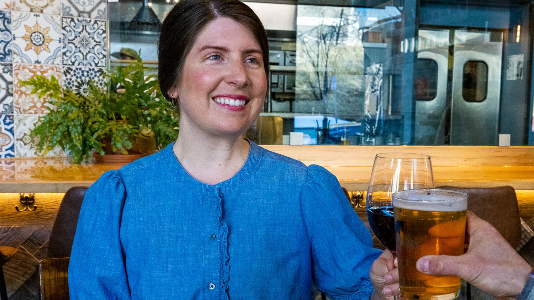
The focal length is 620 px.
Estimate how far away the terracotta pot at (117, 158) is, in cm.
314.5
